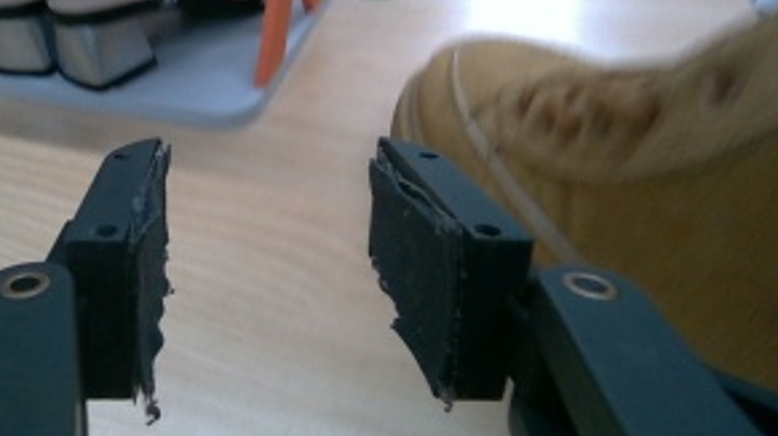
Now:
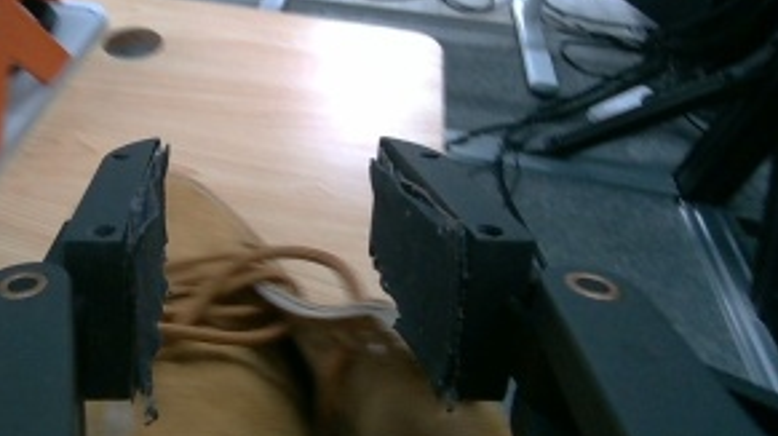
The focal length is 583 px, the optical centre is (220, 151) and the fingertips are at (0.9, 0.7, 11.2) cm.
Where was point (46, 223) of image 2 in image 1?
[332, 122]
